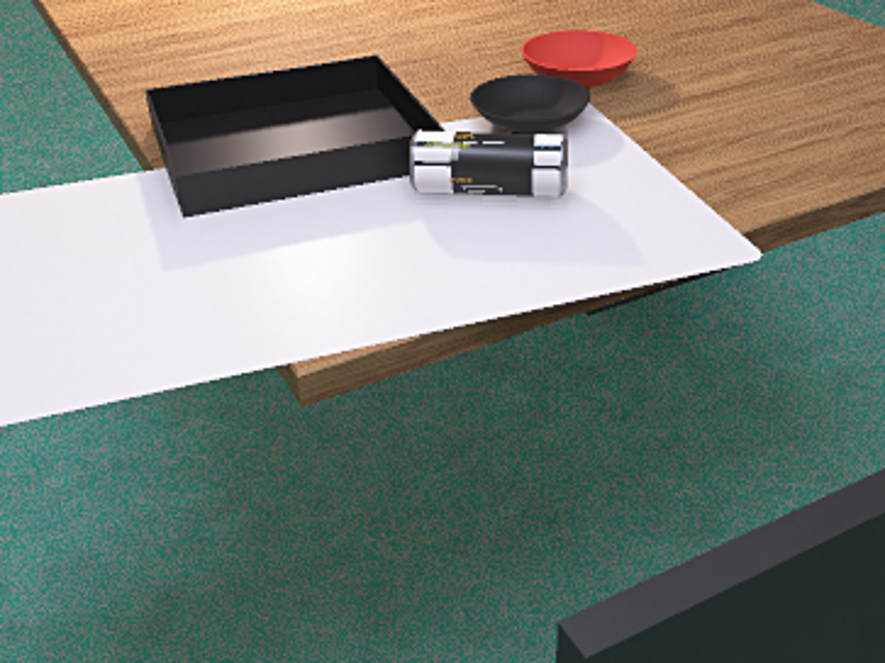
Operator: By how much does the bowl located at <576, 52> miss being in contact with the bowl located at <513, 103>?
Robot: 0.8 cm
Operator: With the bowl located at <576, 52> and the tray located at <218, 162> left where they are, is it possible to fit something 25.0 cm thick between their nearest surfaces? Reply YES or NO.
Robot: NO
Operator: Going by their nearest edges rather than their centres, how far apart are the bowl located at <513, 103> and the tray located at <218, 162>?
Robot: 5.3 cm
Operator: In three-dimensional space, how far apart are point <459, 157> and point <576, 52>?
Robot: 35.2 cm
